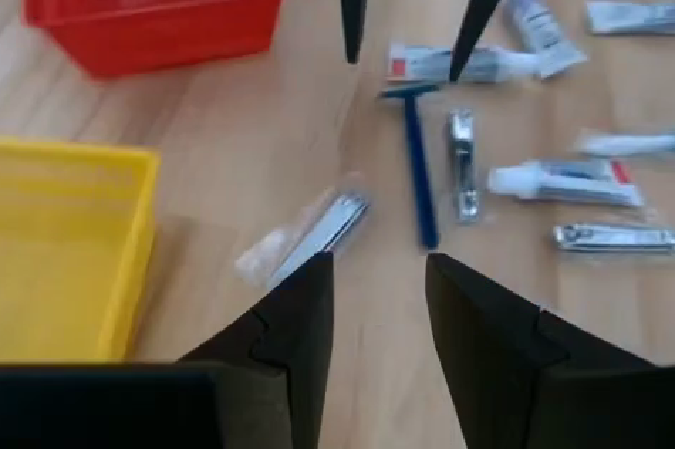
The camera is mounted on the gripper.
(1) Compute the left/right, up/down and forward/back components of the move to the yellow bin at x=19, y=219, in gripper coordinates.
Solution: Left by 18.5 centimetres, down by 4.0 centimetres, forward by 13.2 centimetres.
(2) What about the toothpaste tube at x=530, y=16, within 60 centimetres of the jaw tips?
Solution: Yes.
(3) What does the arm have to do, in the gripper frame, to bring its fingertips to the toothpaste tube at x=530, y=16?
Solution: Right by 13.3 centimetres, up by 6.6 centimetres, forward by 27.7 centimetres.
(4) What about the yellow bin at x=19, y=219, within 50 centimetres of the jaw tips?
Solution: Yes.
